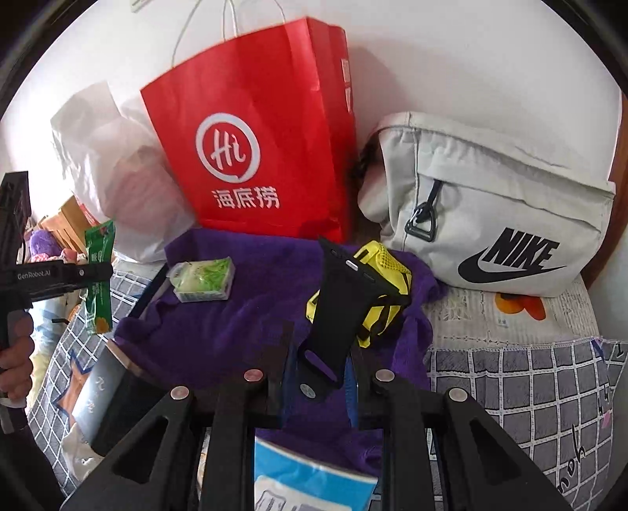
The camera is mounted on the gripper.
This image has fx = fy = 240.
Q: Estimate how far from the lens pixel (159, 312) is. Use inches.
A: Approximately 10.5 in
Q: Estimate how far from the lens pixel (255, 149) is. Use inches.
A: Approximately 8.6 in
Q: Estimate how far from the lens pixel (206, 201) is. Use inches.
A: Approximately 11.7 in
Q: Estimate how far from the lens pixel (412, 256) is. Use inches.
A: Approximately 9.5 in
Q: Estimate how far from the lens pixel (174, 235) is. Use inches.
A: Approximately 13.2 in
Q: Estimate how far from the lens pixel (150, 171) is. Use inches.
A: Approximately 11.3 in
Q: Would you say pixel (305, 212) lies more than 20 in from where the camera is? (Y/N)
A: N
